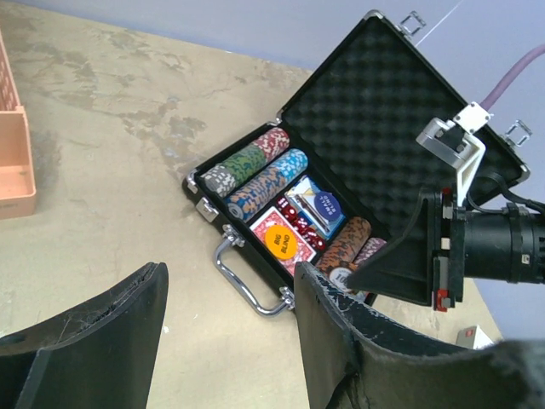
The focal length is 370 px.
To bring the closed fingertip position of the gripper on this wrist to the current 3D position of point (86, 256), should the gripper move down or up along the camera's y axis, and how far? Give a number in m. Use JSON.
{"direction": "down", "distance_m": 0.029}

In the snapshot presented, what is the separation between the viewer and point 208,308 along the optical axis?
1.375ft

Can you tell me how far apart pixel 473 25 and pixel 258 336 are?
2.469 ft

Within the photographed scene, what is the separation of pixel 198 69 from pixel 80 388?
61.0 cm

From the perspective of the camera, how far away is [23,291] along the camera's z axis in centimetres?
32.7

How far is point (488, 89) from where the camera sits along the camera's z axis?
2.445 feet

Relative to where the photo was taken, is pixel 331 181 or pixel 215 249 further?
pixel 331 181

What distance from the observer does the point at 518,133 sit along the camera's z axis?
0.487 meters

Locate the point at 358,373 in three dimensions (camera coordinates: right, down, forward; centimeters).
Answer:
(1.5, 3.0, 6.6)

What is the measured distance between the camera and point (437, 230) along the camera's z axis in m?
0.308

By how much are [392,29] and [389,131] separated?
0.134m

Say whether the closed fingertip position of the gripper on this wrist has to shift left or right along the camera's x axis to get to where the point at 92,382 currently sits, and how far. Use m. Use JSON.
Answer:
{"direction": "left", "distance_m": 0.020}

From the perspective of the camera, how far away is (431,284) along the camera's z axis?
1.043ft

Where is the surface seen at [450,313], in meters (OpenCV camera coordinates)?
(0.310, 0.190, 0.655)

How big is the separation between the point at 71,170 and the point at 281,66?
1.599ft

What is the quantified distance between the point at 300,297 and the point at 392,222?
0.493 m

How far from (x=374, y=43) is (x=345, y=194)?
22.0 centimetres

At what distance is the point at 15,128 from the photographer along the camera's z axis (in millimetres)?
327

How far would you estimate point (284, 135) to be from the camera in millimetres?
570

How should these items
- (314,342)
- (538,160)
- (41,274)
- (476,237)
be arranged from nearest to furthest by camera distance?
(314,342)
(476,237)
(41,274)
(538,160)

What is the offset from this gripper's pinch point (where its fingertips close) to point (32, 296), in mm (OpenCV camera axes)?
(-210, 60, 182)

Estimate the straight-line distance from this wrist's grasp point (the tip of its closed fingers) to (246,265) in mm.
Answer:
330

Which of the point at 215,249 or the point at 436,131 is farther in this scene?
the point at 215,249

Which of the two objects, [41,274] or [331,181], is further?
[331,181]

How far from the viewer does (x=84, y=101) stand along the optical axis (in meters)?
0.462

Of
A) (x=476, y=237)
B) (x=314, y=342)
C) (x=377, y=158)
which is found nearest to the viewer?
(x=314, y=342)

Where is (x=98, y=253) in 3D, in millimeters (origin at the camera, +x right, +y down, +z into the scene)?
(-188, 53, 381)
